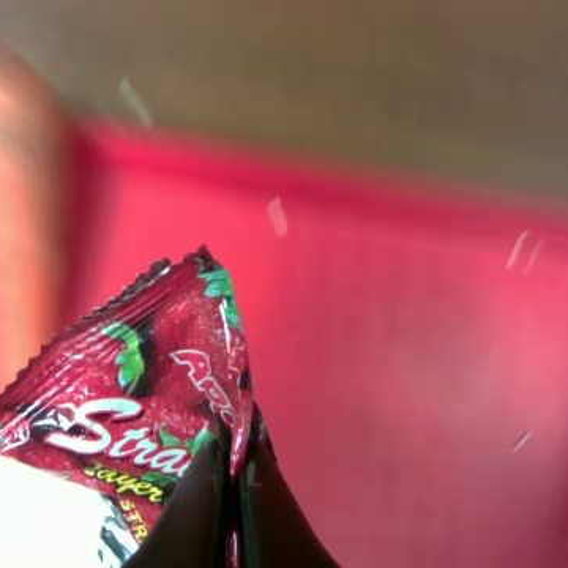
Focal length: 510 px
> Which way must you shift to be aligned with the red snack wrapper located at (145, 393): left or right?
left
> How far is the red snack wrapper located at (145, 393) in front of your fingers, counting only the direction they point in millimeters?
15
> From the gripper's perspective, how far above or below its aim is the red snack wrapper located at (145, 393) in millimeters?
up 5
